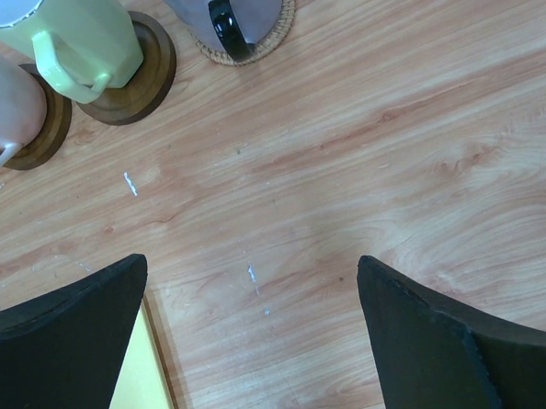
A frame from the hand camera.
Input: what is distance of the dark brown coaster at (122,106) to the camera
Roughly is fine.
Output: Maybe 33 cm.
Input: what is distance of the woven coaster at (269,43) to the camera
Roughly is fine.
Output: Maybe 30 cm.
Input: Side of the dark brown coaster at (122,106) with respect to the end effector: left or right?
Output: Pretty sure it's left.
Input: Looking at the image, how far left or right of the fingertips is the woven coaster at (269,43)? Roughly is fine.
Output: Probably 1 cm right.
